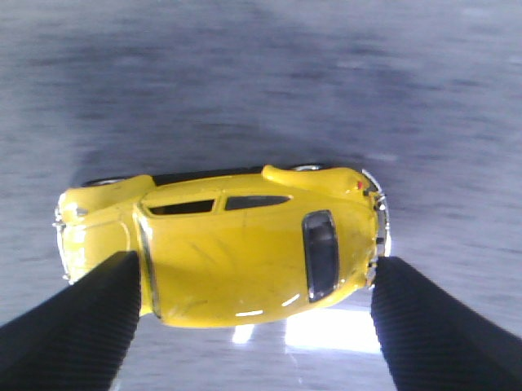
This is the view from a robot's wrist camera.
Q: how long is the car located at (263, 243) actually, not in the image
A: Roughly 0.105 m.
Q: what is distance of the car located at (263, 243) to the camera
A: Roughly 0.112 m.
